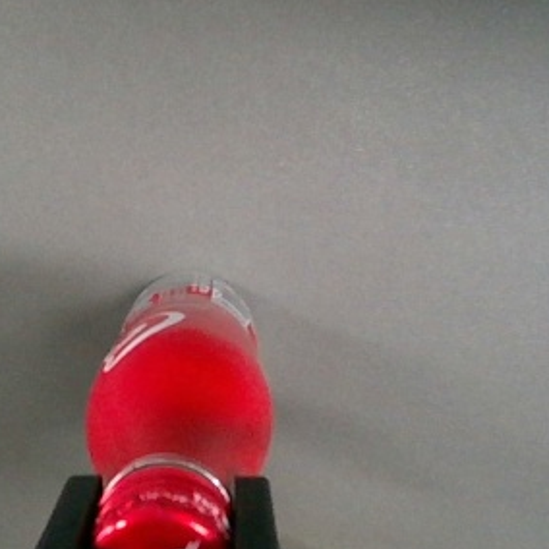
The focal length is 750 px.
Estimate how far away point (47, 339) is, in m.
0.296
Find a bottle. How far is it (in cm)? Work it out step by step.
Position in the image: (180, 403)
Edge pixels: (91, 457), (265, 457)
Apparent size = 265 - 91 = 174 px
Actual size ≈ 4.1 cm
Distance = focal length · actual size / apparent size = 750 · 4.1 / 174 = 17.7 cm
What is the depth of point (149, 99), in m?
0.284
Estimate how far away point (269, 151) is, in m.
0.287
